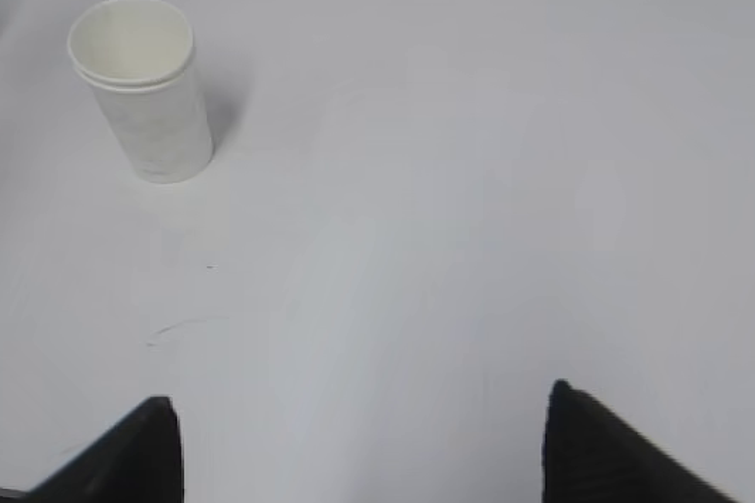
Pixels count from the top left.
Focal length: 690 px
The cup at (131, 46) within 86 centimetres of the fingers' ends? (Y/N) Y.
